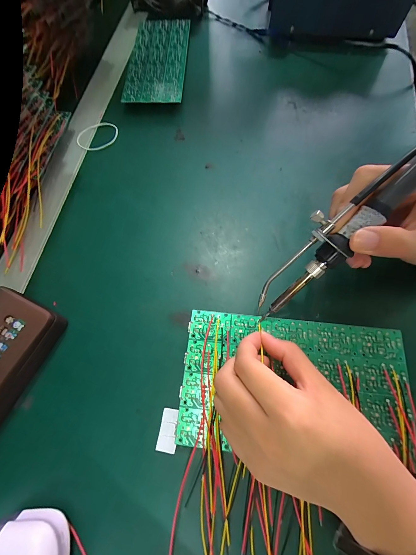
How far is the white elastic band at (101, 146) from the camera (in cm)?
30.3
